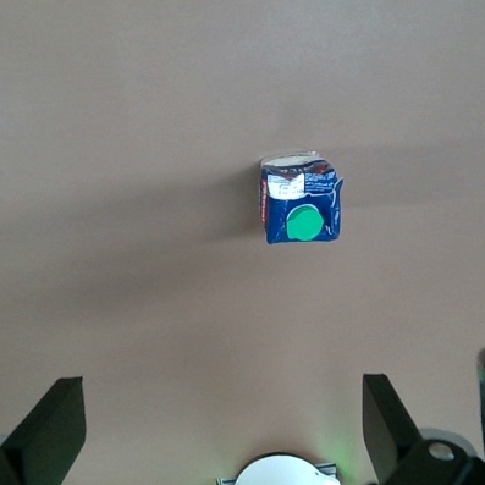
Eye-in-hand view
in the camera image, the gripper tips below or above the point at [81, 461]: above
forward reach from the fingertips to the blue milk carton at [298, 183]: 26.7 cm
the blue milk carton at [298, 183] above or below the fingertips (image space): above
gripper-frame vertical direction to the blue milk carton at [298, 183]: up
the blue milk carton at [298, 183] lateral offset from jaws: 5.3 cm right
